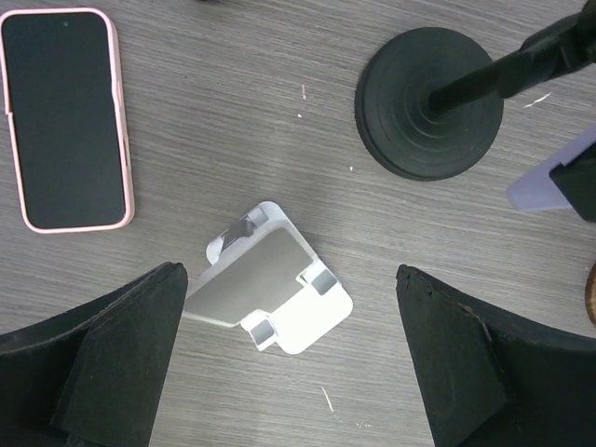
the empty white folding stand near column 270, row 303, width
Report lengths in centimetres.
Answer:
6.6 cm
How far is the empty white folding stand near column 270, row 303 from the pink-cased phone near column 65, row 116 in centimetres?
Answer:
19.0 cm
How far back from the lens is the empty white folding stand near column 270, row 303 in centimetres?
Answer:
21.8 cm
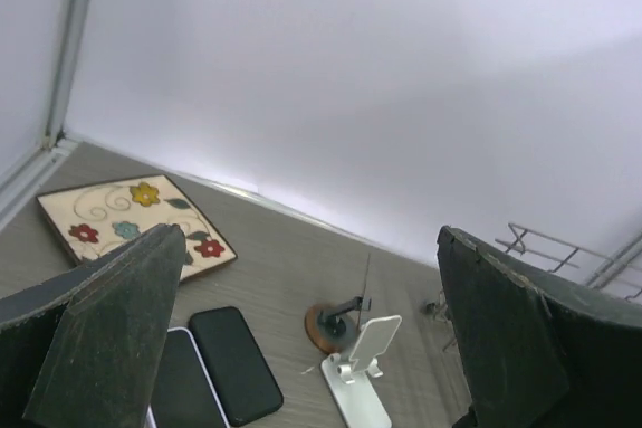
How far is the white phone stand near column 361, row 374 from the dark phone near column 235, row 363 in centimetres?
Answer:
18.2 cm
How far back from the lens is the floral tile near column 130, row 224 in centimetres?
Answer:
63.5 cm
